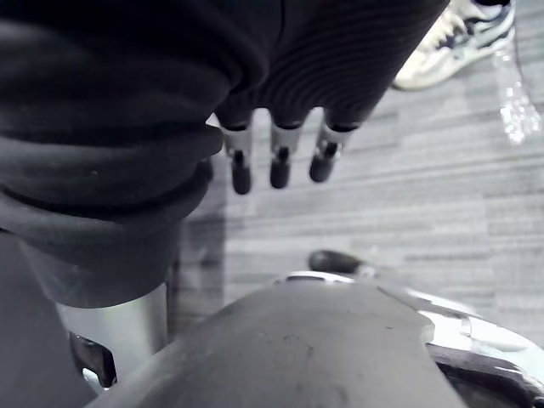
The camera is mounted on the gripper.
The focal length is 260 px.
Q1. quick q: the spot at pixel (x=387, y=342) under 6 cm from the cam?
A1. no

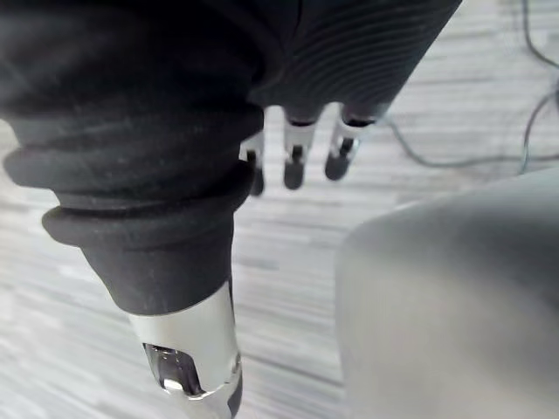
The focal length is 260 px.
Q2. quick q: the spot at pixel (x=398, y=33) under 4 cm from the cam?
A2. no

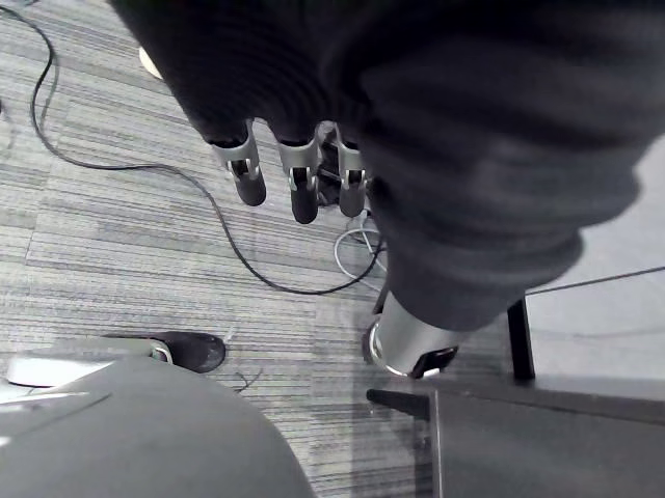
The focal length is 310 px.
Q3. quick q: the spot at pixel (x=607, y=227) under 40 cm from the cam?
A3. no

